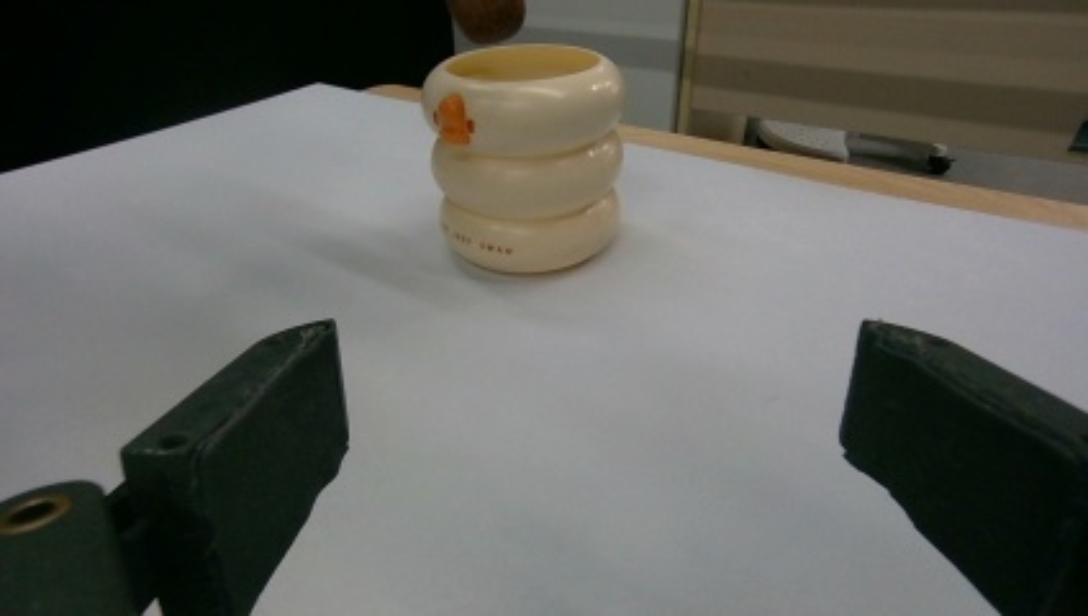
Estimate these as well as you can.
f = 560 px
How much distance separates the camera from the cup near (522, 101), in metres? It's about 0.245 metres away.
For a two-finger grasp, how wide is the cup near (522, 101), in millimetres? I'd say 97 millimetres.
